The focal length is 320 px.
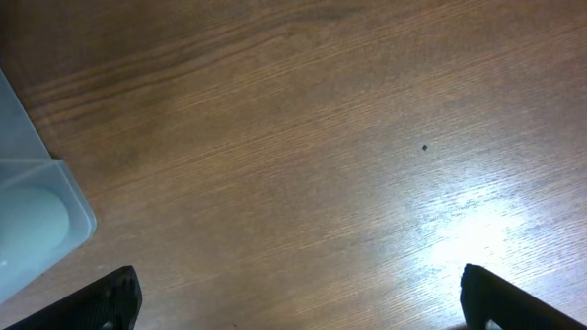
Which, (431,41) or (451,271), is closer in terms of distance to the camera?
(431,41)

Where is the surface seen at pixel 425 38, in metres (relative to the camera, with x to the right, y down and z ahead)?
(0.114, -0.108, 0.274)

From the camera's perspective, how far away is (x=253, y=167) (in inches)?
11.15

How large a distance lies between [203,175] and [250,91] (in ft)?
0.278

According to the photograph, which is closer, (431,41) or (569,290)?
(431,41)

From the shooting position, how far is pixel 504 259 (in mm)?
297

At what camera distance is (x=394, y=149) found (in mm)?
284

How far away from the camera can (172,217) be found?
28.6cm

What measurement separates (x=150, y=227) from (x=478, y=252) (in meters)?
0.303

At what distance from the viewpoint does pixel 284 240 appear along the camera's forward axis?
11.45 inches

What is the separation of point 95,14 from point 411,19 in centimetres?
26.7

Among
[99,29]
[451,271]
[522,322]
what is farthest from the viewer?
[451,271]

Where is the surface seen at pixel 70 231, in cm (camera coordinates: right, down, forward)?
(-20.0, 5.9, 28.5)

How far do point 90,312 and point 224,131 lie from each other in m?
0.216

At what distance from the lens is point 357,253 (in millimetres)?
293

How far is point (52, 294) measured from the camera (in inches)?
11.47

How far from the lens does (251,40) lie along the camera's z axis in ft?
0.891

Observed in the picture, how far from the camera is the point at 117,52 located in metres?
0.270

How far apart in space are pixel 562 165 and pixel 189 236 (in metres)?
0.345

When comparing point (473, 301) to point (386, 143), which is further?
point (386, 143)

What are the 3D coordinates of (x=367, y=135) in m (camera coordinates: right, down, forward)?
(0.065, -0.026, 0.282)

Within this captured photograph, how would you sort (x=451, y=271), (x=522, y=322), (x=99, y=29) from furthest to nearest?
(x=451, y=271) → (x=99, y=29) → (x=522, y=322)

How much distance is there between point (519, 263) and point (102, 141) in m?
0.396
